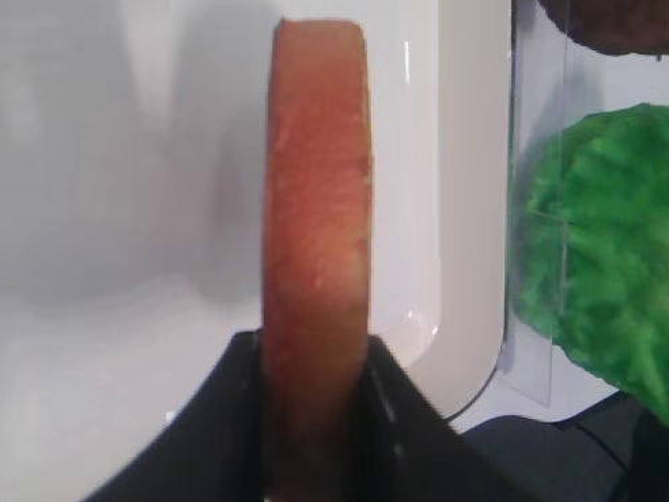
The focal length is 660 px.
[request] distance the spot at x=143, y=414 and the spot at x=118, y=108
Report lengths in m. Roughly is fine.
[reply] Just about 0.09 meters.
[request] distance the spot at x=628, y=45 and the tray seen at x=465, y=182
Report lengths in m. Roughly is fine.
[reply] Just about 0.07 meters.
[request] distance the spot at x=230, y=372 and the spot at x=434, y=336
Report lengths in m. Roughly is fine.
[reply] Just about 0.17 meters.
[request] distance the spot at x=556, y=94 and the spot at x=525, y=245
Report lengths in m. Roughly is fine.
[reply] Just about 0.06 meters.
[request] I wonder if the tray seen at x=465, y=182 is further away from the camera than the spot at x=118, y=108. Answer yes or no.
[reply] Yes.
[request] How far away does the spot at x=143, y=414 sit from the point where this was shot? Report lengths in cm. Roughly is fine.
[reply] 20 centimeters from the camera.
